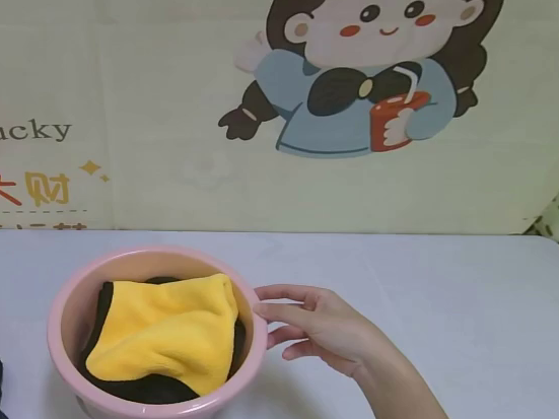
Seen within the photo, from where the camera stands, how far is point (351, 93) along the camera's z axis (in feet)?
1.922

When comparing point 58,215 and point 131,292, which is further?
point 58,215

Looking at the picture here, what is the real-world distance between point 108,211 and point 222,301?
0.305 metres

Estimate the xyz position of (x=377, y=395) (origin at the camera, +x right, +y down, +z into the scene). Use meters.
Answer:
(0.075, 0.164, 0.398)

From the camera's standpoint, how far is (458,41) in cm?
58.0

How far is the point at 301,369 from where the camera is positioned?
548 millimetres

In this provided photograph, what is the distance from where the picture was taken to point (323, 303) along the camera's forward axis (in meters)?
0.434

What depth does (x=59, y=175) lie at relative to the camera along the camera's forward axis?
587mm

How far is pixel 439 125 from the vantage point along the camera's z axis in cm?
64.9

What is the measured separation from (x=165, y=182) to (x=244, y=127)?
13.0cm

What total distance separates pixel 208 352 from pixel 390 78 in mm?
390

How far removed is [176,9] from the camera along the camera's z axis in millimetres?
474

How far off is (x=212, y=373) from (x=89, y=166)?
1.129ft

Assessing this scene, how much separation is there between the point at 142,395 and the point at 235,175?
0.338 meters

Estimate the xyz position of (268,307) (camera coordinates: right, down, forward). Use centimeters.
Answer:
(-0.9, 9.7, 42.7)

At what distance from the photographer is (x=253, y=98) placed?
0.573m

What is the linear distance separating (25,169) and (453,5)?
1.686ft

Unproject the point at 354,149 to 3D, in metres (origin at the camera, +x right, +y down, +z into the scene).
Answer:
(0.088, -0.082, 0.644)

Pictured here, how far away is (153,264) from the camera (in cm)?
46.5
